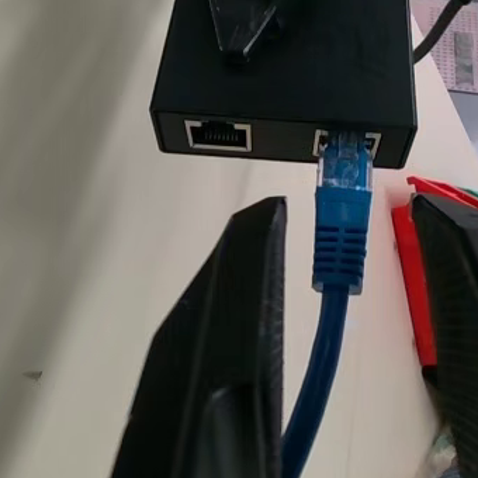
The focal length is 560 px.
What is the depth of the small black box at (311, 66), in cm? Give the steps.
True size ≈ 5.4 cm
Endpoints: (161, 56), (412, 74)
Apparent size = √((412 − 161)² + (74 − 56)²) = 252 px
Distance from the camera = focal length × true size ÷ apparent size = 560 × 5.4 ÷ 252 = 12.0 cm
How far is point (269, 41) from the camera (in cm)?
11.5
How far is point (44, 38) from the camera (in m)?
0.219
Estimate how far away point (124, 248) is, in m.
0.227
